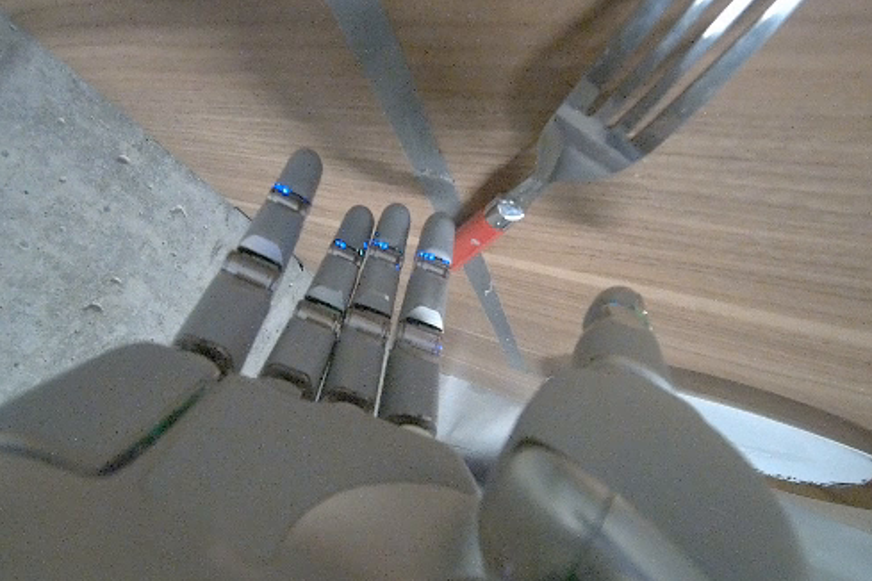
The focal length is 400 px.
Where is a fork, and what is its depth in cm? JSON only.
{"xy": [591, 147], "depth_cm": 10.6}
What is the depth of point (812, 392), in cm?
22.2
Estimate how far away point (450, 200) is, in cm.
19.4
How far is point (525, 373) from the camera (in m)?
0.478
